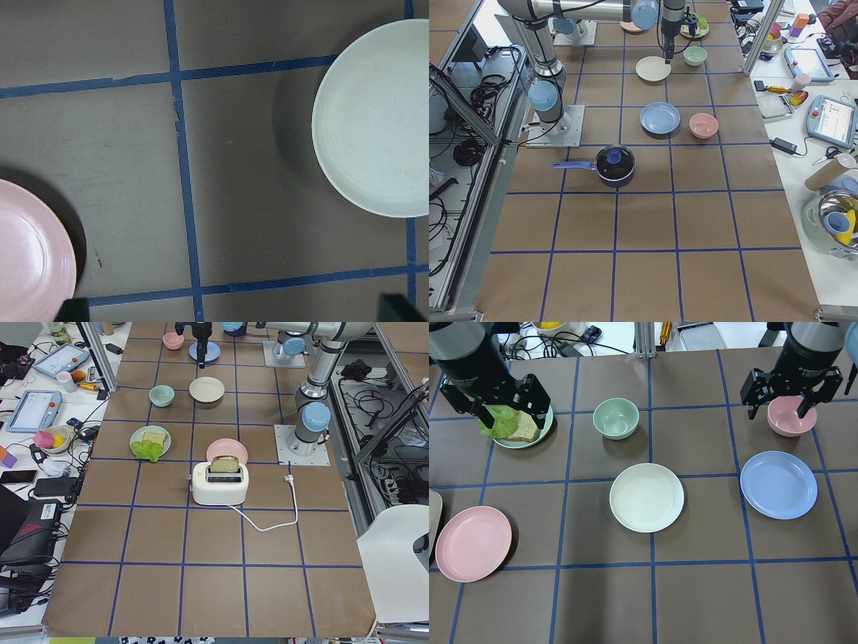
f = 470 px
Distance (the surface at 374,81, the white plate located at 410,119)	5.6cm.
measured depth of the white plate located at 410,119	49.9cm.
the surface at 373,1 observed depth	47.5cm.
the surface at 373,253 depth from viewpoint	54.1cm.
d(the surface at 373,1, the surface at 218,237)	29.6cm.
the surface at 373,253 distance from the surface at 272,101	20.9cm.
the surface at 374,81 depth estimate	48.7cm.
